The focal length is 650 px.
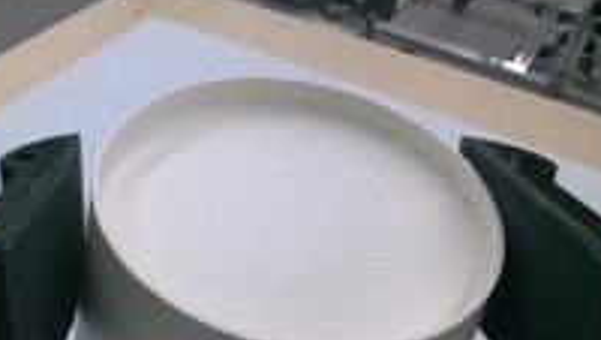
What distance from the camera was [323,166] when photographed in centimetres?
9.3

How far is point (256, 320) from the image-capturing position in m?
0.070

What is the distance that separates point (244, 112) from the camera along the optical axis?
99 mm

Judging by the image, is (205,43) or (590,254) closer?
(590,254)

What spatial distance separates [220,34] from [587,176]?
300mm

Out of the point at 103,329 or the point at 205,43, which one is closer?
the point at 103,329

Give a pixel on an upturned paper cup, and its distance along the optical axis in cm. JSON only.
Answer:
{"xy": [289, 269], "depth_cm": 7.7}

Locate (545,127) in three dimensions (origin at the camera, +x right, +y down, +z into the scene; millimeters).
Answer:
(182, -32, 522)

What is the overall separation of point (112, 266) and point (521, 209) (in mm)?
53

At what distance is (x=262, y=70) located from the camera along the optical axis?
499 millimetres

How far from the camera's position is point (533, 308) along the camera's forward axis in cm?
8.6

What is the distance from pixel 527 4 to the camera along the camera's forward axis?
2.265m

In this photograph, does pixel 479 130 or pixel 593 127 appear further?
pixel 593 127

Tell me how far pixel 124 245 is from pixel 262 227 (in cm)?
1.7

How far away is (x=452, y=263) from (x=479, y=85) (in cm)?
50.4

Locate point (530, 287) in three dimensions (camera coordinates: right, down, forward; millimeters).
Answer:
(29, 15, 87)

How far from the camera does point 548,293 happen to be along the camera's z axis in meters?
0.083

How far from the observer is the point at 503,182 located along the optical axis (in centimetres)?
9.4
